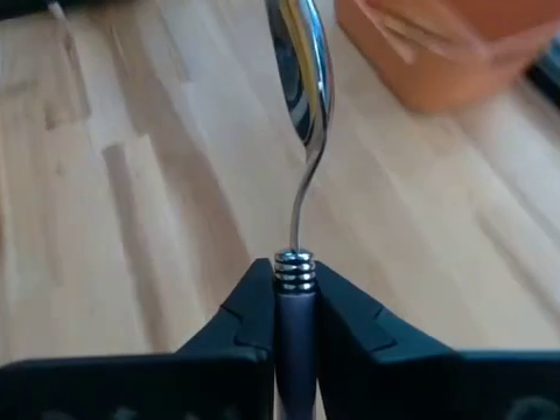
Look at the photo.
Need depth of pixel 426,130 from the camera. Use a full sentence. The distance between the lens and pixel 426,130 is 13.9 inches.
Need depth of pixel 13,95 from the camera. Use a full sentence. The distance between the lens and pixel 13,95 is 14.1 inches.
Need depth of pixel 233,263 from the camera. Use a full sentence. The distance between the lens and pixel 233,263 is 11.3 inches.
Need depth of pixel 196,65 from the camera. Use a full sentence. The distance between the lens and pixel 196,65 is 15.1 inches.
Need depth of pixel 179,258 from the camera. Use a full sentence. The distance between the lens and pixel 179,258 is 11.3 inches.
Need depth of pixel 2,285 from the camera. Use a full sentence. The distance between the lens and pixel 2,285 is 10.7 inches.
